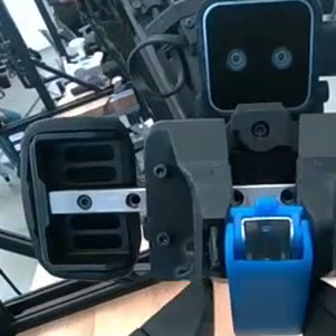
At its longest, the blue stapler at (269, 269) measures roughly 32 millimeters.
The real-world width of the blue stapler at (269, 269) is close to 18 millimeters.
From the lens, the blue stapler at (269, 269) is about 88 millimeters away.
